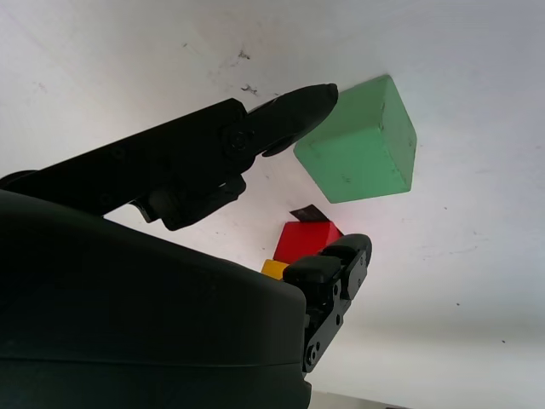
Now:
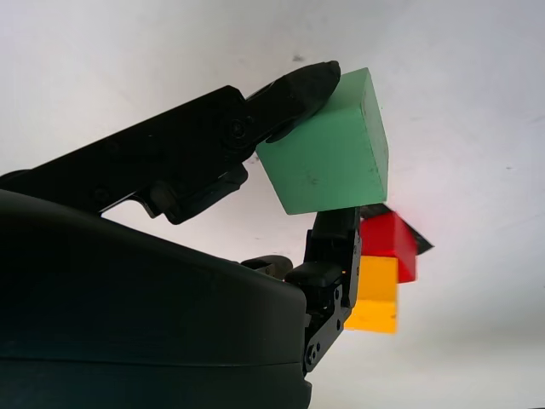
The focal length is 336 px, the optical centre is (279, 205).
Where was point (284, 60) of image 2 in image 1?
[229, 55]
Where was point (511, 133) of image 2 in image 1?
[453, 179]
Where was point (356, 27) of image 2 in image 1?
[312, 39]
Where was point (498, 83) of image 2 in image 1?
[451, 132]
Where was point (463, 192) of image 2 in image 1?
[399, 218]
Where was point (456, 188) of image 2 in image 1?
[393, 214]
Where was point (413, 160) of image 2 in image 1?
hidden
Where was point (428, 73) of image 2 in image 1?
hidden
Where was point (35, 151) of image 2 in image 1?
out of view
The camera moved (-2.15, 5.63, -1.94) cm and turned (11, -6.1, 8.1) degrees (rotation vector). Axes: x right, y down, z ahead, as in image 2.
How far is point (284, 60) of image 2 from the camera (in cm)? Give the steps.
In image 1: (229, 55)
Lens distortion: small
Corrected for the turn = (229, 55) rotated by (-11, 6.1, -8.1) degrees = (252, 134)
Shift in y = 134 − 60 = 74 px
Pixels from centre = 134 − 205 = -71 px
Depth = (focal length × move down − pixels from centre × move ahead) ÷ shift = (336 × 5.63 − (-71) × (-1.94)) ÷ 74 = (1891.68 − 137.74) ÷ 74 = 1753.94 ÷ 74 = 23.7 cm
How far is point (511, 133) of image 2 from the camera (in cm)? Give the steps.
In image 1: (453, 179)
Lens distortion: small
Corrected for the turn = (453, 179) rotated by (-11, 6.1, -8.1) degrees = (499, 215)
Shift in y = 215 − 133 = 82 px
Pixels from centre = 215 − 205 = 10 px
Depth = (focal length × move down − pixels from centre × move ahead) ÷ shift = (336 × 5.63 − 10 × (-1.94)) ÷ 82 = (1891.68 − (-19.4)) ÷ 82 = 1911.08 ÷ 82 = 23.3 cm
